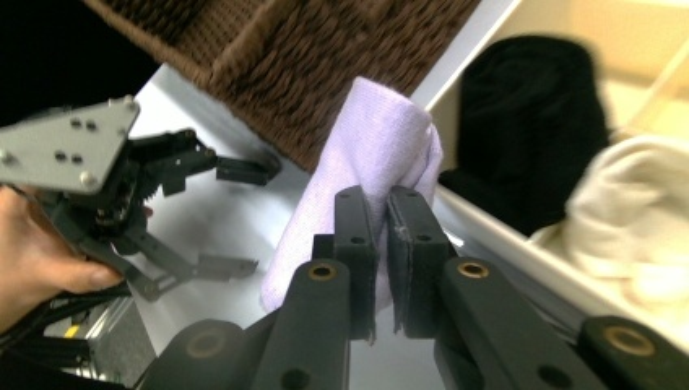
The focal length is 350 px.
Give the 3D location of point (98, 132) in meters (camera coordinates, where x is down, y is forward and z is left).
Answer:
(-0.035, 0.199, 0.140)

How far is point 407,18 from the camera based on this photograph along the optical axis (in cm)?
22.1

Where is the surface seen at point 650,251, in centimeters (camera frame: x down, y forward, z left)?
(2.0, 12.1, -10.6)

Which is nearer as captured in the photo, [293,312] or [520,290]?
[293,312]

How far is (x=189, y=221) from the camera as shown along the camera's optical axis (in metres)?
0.319

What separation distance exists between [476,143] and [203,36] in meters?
0.421

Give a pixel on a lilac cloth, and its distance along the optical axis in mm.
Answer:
(374,147), 95 mm

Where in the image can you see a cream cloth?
(634, 220)

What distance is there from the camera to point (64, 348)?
1299mm

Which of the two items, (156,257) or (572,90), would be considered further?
(156,257)

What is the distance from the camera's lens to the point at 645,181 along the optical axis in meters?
0.122

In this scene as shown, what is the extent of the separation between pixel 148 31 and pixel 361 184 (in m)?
0.486

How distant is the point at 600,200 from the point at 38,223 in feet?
0.941

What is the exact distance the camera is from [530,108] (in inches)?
4.97

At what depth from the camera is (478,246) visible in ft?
0.625

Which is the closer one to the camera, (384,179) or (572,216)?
(384,179)

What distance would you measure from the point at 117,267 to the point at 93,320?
1579 millimetres

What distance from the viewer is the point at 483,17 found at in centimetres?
25.4

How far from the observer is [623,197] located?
4.64 inches
